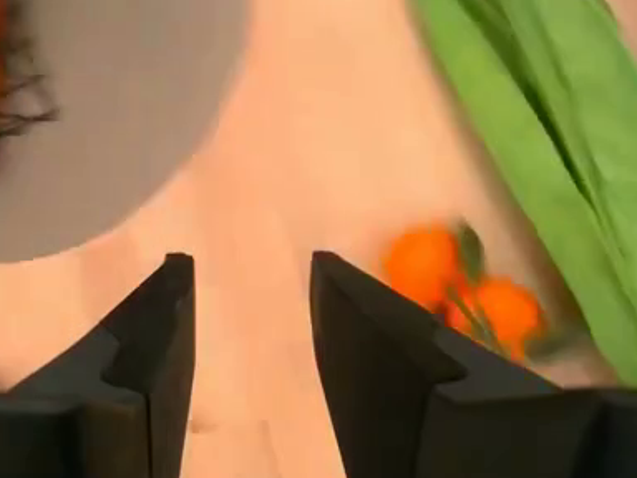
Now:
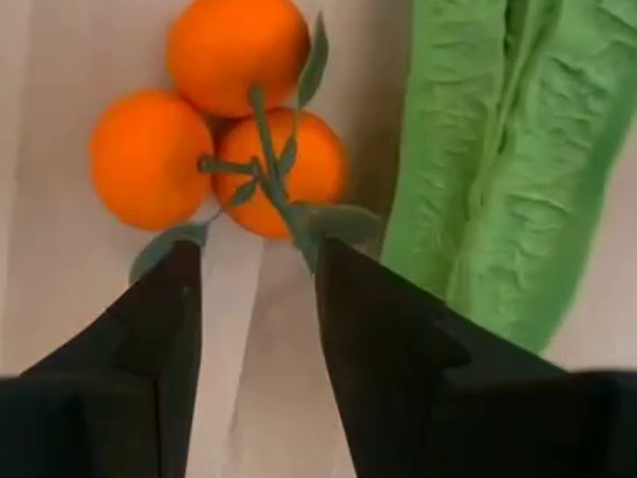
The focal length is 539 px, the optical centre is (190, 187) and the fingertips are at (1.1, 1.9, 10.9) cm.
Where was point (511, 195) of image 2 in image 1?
out of view
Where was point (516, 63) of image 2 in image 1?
[595, 202]
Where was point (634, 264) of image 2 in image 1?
out of view
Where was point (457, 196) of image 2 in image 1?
[617, 293]
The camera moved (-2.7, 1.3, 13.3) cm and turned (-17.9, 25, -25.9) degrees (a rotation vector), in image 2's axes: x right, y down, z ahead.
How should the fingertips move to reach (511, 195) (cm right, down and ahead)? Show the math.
In image 1: out of view, so can't triangulate
Depth ≈ 14.7 cm
Right of the camera = (x - centre x) · depth / focal length = (511 - 190) · 14.7 / 539 = 8.8 cm
Down from the camera = (y - centre y) · depth / focal length = (195 - 187) · 14.7 / 539 = 0.2 cm
Offset = (right, down, depth) - fingertips = (8.8, 0.2, 14.7) - (1.1, 1.9, 10.9) = (7.7, -1.7, 3.8) cm
If I closed now, would that point be between the fingertips? no
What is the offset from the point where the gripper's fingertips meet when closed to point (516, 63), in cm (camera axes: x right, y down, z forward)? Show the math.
In image 1: (595, 202)
Lens distortion: small
Without the rotation = (595, 202) rotated by (17.9, -25, 25.9) degrees = (306, 145)
Parallax in x = 306 - 516 = -210 px
Pixels from centre = 306 - 190 = 116 px
Depth = (focal length · move right - pixels from centre · move ahead) / parallax = (539 · (-2.7) - 116 · 13.3) / (-210) = (-1455.3 - 1542.8) / (-210) = -2998.1 / (-210) = 14.3 cm
Right of the camera ≈ 8.8 cm
Down from the camera ≈ -3.3 cm
Offset = (right, down, depth) - fingertips = (8.8, -3.3, 14.3) - (1.1, 1.9, 10.9) = (7.7, -5.2, 3.4) cm
If I closed now, would that point be between the fingertips? no
